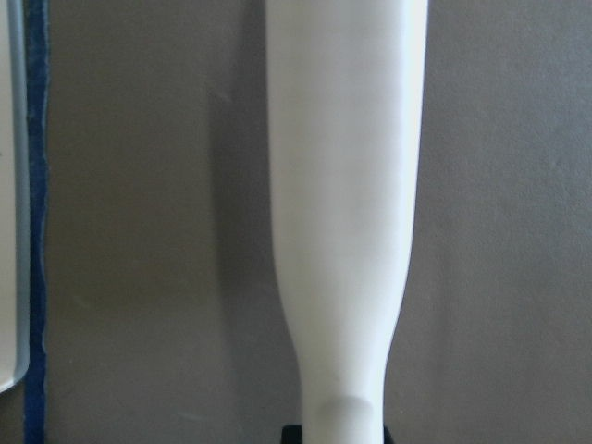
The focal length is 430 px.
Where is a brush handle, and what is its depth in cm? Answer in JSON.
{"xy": [346, 57], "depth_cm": 11.7}
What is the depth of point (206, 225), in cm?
18.7
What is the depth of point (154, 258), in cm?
18.8
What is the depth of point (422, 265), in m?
0.190
